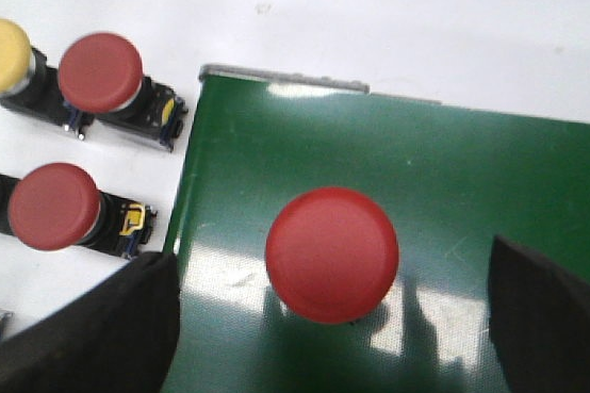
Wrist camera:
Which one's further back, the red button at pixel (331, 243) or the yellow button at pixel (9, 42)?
The yellow button.
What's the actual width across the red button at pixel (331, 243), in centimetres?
Around 3.7 cm.
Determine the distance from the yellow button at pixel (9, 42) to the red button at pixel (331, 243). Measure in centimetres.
Around 19.3 cm.
